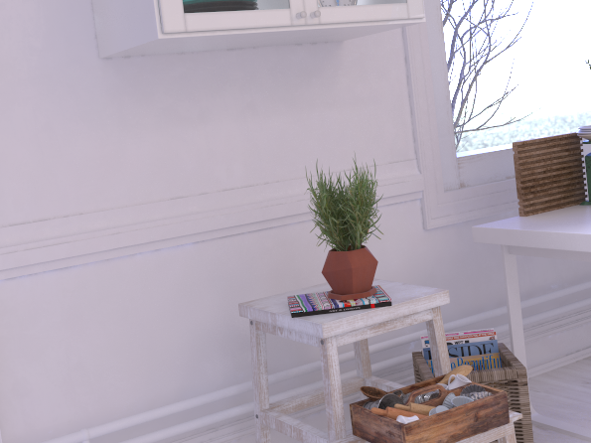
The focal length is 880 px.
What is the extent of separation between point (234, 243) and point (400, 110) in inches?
29.7

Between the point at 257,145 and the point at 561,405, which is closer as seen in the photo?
the point at 257,145

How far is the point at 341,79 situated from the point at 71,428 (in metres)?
1.32

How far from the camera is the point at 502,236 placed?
2626mm

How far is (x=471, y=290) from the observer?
312 cm

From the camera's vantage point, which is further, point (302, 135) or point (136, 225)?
point (302, 135)

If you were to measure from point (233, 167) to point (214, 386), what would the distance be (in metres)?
0.64

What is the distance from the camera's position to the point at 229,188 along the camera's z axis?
101 inches

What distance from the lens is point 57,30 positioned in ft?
7.45

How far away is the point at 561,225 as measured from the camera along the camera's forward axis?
2542mm

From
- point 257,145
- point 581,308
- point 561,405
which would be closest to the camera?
point 257,145

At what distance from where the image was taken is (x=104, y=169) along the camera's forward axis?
236 cm

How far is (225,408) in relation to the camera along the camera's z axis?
260 cm

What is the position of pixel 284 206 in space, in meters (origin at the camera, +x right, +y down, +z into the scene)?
(-0.03, -0.05, 2.65)

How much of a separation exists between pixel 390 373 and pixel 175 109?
114cm

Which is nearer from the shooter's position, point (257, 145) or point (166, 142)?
point (166, 142)

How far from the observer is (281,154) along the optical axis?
8.75 ft

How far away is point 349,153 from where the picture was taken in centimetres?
281

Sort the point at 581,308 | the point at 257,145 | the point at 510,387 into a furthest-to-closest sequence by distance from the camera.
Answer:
the point at 581,308 → the point at 257,145 → the point at 510,387

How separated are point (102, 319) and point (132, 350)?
126 millimetres

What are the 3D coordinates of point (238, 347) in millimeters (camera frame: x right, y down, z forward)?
(-168, 370, 2614)

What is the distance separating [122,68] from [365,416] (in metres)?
1.12

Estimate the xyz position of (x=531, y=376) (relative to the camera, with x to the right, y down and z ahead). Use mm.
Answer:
(833, 547, 3184)
